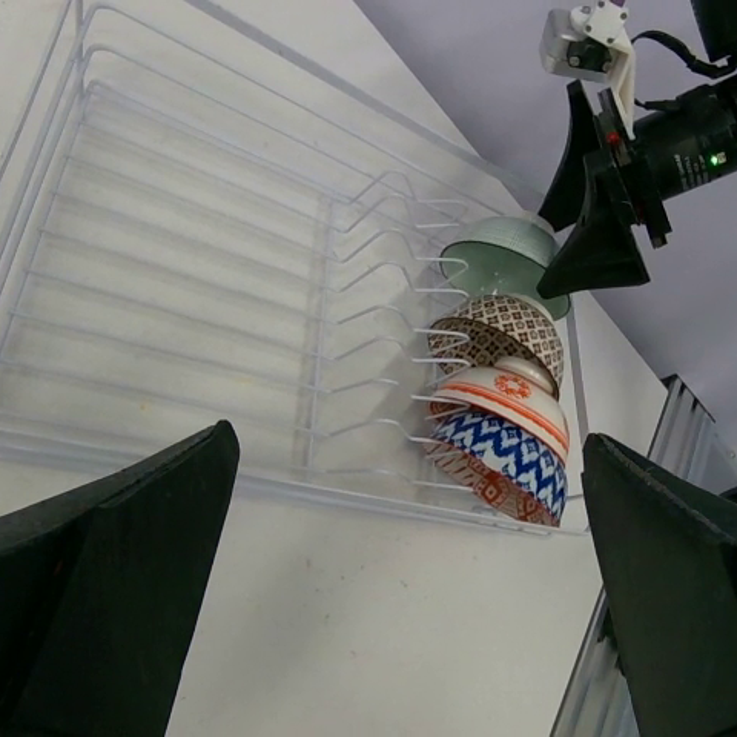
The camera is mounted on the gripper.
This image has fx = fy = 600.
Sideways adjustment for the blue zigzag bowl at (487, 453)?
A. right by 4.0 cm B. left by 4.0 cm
A
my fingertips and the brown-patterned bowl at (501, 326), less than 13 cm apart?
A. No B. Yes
A
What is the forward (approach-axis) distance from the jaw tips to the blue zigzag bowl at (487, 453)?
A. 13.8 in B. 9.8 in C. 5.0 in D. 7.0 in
C
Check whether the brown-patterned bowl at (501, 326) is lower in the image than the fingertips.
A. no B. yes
A
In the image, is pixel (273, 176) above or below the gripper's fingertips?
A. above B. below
A
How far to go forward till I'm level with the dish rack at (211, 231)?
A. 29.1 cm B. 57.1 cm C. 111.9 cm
A
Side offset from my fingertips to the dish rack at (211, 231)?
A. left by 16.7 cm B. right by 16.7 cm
A
